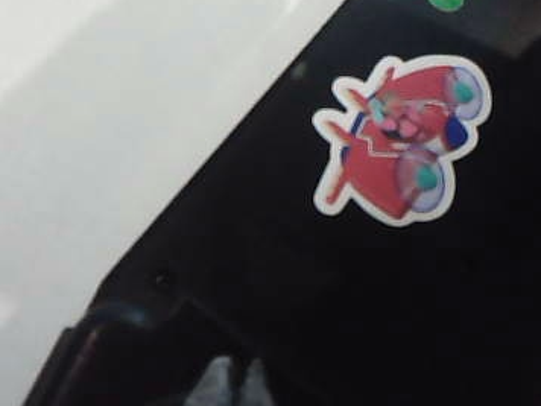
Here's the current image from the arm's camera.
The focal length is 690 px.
Please work out how wide the red cartoon sticker is.
Answer: 3.3 cm.
Depth to the red cartoon sticker, please.
Answer: 14.1 cm.
